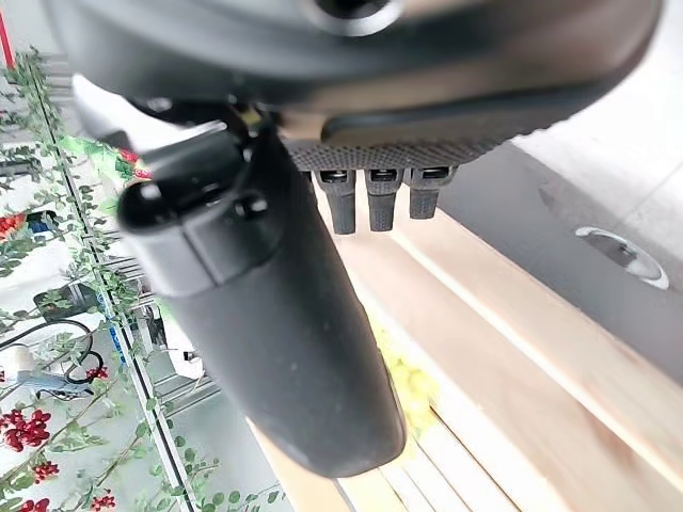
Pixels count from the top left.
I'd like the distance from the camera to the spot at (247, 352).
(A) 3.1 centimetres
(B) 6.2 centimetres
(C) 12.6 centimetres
(B)
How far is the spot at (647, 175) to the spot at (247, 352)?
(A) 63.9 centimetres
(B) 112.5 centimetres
(A)
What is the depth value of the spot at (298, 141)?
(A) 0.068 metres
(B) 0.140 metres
(A)
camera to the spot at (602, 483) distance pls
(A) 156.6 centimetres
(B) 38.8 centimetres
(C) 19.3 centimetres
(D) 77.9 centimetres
(C)
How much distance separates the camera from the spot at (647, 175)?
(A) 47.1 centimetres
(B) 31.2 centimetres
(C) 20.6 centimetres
(A)
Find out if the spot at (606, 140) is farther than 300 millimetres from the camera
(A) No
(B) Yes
(B)
